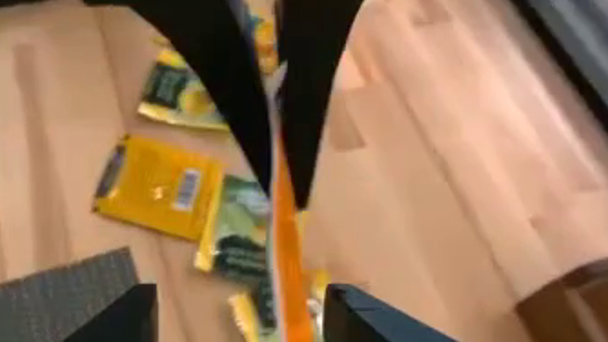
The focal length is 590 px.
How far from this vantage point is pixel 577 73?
0.516 metres

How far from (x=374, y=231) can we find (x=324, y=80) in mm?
280

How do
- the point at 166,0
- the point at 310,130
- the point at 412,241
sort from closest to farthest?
the point at 166,0, the point at 310,130, the point at 412,241

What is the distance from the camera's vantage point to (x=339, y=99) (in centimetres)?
46.9

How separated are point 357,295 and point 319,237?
0.300 m

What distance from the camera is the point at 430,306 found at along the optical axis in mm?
392

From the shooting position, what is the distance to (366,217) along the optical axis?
41.8cm

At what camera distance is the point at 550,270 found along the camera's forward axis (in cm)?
42.4

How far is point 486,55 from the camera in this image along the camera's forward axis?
0.522 metres

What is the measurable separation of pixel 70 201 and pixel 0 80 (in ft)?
0.392

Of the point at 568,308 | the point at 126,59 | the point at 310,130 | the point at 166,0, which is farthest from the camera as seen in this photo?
the point at 126,59

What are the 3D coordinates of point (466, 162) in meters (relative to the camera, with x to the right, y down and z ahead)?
(0.115, -0.005, 0.460)

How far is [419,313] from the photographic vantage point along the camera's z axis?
0.388 meters

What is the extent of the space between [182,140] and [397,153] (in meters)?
0.156

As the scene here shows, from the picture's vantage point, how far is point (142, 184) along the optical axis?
0.393 meters

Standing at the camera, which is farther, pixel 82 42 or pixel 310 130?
pixel 82 42

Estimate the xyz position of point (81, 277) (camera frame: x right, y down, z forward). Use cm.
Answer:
(-13.9, 6.6, 35.1)

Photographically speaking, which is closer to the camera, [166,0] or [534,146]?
[166,0]

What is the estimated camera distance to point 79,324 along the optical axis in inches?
13.19

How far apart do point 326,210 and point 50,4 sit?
279mm

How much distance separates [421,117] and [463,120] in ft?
0.106

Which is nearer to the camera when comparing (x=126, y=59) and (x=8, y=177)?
(x=8, y=177)

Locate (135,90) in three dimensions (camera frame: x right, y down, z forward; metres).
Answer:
(-0.126, -0.061, 0.436)
